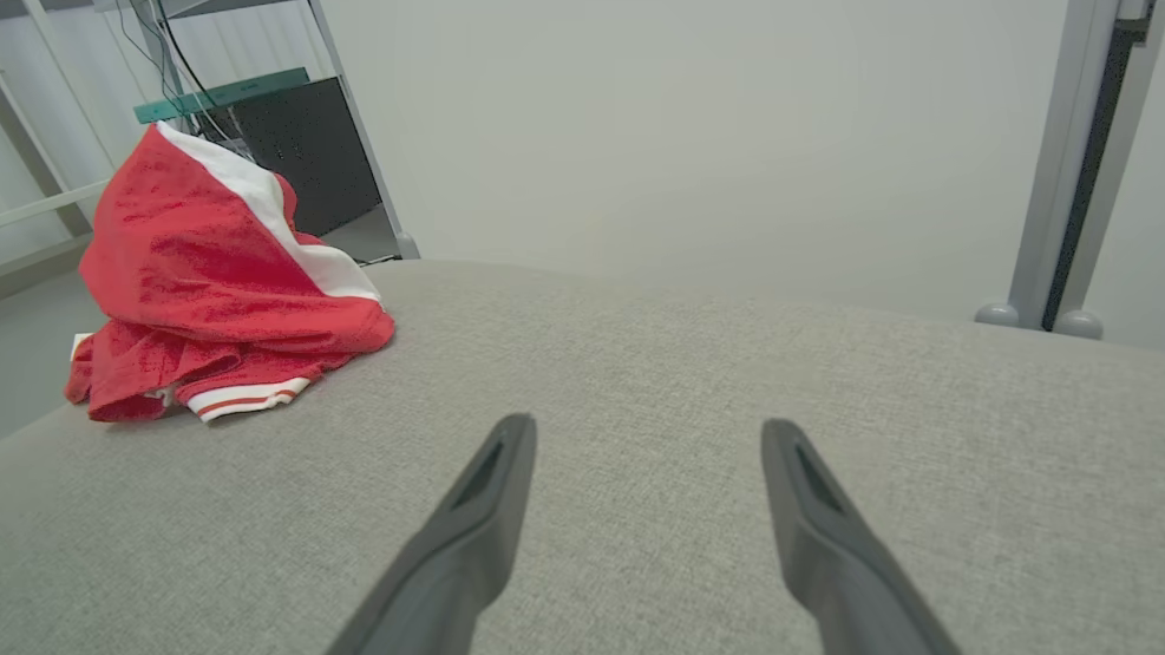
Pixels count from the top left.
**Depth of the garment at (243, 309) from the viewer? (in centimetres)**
32.6 centimeters

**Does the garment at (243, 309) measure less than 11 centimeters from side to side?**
no

